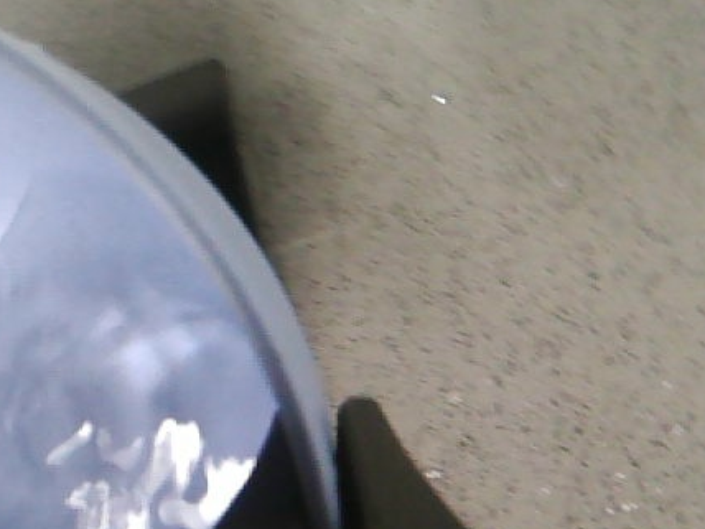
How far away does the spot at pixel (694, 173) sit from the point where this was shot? 314 millimeters
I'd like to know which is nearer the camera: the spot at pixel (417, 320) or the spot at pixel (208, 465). The spot at pixel (208, 465)
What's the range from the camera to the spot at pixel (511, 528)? 308 millimeters
